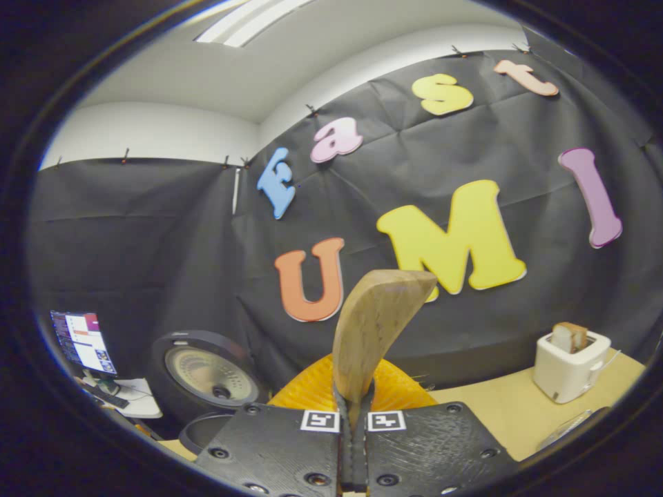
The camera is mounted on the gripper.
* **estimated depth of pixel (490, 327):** 44 cm
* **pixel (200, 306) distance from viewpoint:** 90 cm
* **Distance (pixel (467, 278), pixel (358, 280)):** 33 cm
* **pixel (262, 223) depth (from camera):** 105 cm
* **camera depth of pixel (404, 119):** 67 cm
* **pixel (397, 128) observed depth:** 68 cm
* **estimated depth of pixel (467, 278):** 50 cm
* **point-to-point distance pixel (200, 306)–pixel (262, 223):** 54 cm
